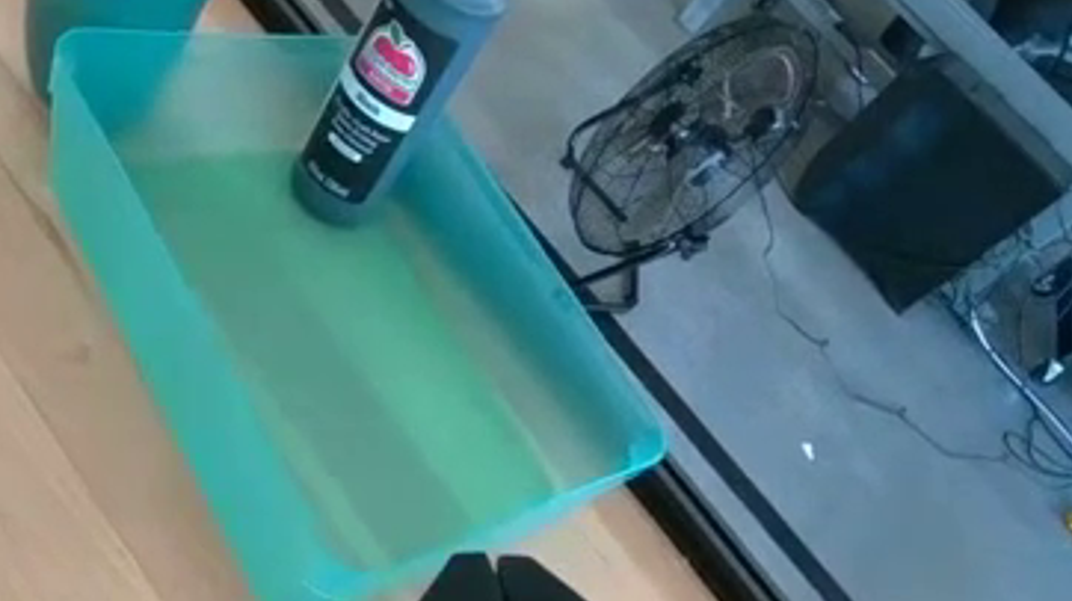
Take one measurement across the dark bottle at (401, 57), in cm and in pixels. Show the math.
True size: about 4.5 cm
Endpoints: (362, 38), (455, 84)
Size in pixels = sqrt((455 - 362)^2 + (84 - 38)^2) = 104 px
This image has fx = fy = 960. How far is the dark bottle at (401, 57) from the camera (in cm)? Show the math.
Distance from the camera = focal length * true size / size in pixels = 960 * 4.5 / 104 = 41.5 cm
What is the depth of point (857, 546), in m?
1.969
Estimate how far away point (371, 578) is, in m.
0.335
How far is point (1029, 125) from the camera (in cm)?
238.4
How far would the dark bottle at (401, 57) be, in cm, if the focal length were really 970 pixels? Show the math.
Distance from the camera = focal length * true size / size in pixels = 970 * 4.5 / 104 = 42.0 cm
